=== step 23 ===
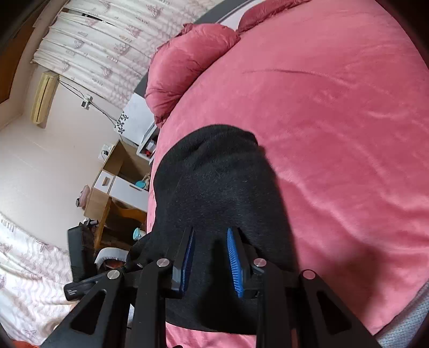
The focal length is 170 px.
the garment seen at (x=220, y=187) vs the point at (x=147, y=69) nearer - the garment seen at (x=220, y=187)
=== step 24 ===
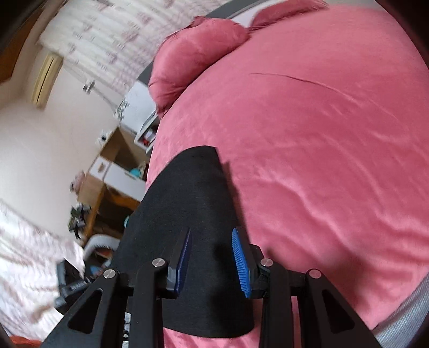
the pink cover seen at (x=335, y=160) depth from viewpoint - 0.16 m
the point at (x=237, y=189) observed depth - 0.25 m
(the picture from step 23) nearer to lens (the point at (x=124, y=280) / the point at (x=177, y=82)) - the point at (x=124, y=280)
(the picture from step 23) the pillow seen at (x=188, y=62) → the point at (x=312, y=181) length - 1.10 m
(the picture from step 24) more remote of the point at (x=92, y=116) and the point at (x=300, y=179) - the point at (x=92, y=116)
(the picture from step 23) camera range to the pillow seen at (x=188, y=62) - 0.85 m
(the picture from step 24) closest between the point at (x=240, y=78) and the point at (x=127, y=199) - the point at (x=240, y=78)
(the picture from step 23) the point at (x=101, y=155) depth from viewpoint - 2.02 m
